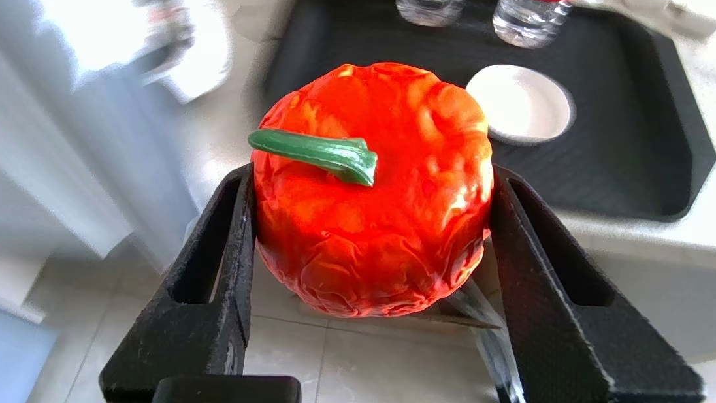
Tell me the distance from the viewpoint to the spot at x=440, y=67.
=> Approx. 51.1 centimetres.
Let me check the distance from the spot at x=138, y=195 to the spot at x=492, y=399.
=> Approx. 107.7 centimetres.
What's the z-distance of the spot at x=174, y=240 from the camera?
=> Approx. 37.9 centimetres.
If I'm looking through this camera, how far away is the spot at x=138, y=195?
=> Approx. 32.7 centimetres.
